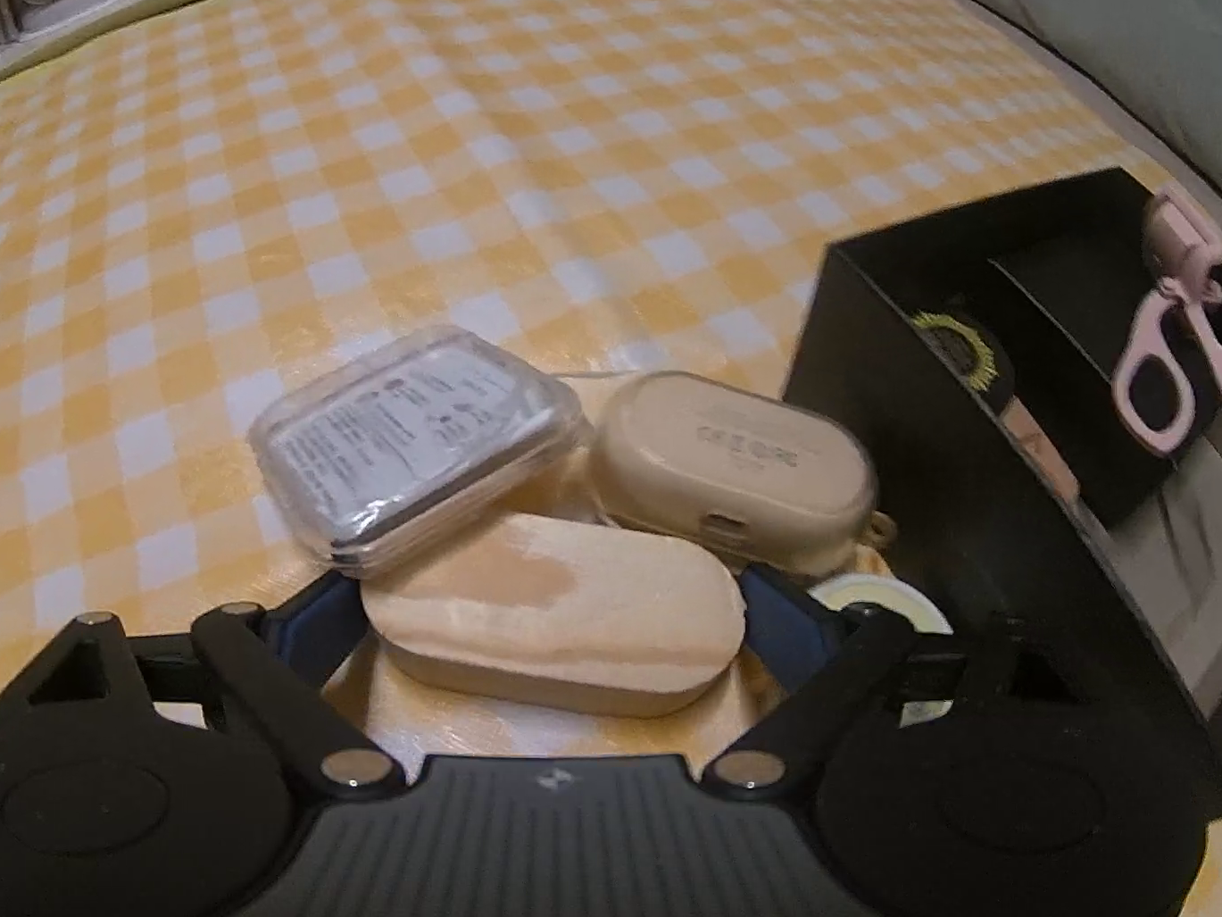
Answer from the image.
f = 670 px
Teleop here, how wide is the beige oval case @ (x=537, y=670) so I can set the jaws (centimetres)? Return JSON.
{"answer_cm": 4.3}
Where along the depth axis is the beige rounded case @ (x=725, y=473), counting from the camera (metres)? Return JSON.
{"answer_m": 0.151}
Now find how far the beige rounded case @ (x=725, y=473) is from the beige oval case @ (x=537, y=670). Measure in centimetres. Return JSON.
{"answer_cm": 6.1}
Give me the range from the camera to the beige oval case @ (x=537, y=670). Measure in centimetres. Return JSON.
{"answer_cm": 13.4}
